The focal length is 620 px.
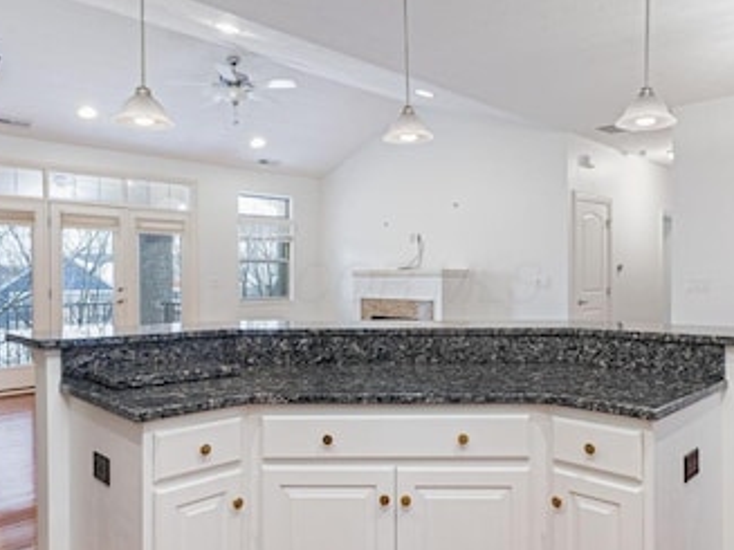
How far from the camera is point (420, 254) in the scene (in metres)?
7.59

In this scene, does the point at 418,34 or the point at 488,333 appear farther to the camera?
the point at 418,34

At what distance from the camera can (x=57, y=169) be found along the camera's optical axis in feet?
22.1

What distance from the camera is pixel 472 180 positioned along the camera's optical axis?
23.5 ft

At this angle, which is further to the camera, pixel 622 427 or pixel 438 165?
pixel 438 165

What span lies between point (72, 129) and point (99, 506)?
5.61m

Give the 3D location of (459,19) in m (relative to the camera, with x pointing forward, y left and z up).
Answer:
(3.57, -0.55, 1.48)

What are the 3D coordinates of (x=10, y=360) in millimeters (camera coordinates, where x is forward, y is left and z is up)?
(6446, 3598, -872)

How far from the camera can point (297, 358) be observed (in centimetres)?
234

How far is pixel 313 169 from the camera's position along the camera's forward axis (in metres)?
8.76

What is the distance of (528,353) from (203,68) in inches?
185

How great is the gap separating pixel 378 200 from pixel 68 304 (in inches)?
153

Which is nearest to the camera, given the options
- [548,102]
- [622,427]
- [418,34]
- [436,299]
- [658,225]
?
[622,427]

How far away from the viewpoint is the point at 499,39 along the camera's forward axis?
3.84 meters

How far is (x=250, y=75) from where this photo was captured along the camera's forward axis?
599cm

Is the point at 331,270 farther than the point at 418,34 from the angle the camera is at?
Yes

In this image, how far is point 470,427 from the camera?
1774 mm

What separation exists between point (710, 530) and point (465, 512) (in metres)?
0.79

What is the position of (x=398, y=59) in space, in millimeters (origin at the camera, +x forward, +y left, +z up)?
(4208, -228, 1464)

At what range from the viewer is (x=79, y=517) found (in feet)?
6.41

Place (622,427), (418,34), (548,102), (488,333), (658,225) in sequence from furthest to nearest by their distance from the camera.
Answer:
1. (658,225)
2. (548,102)
3. (418,34)
4. (488,333)
5. (622,427)

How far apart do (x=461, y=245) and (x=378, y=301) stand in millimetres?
1245

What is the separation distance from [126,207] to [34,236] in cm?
105
